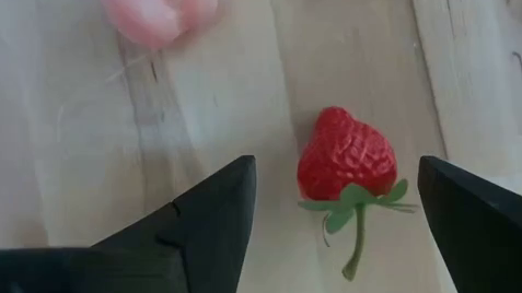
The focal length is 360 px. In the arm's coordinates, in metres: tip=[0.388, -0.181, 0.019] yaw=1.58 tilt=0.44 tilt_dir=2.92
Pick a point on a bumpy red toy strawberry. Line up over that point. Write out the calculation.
Bumpy red toy strawberry: at (346, 155)
Going straight down, the gripper lands at: (349, 172)
Gap right in the picture ~ -0.001 m
Gap up in the picture ~ 0.006 m
Picture right, in the arm's axes = (cos(yaw), sin(yaw)) = (cos(1.58), sin(1.58)) = (-0.009, 1.000)
Picture up, in the arm's axes = (-sin(yaw), cos(yaw)) = (-1.000, -0.009)
Move = gap right * picture right + gap up * picture up = -0.001 * (-0.009, 1.000) + 0.006 * (-1.000, -0.009) = (-0.006, -0.001) m
New position = tip + move = (0.388, -0.181) + (-0.006, -0.001) = (0.382, -0.182) m
Distance to move = sqrt((-0.006)**2 + (-0.001)**2) = 0.006 m
Lined up before the move (within 0.02 m)? 0.006 < 0.02, so yes
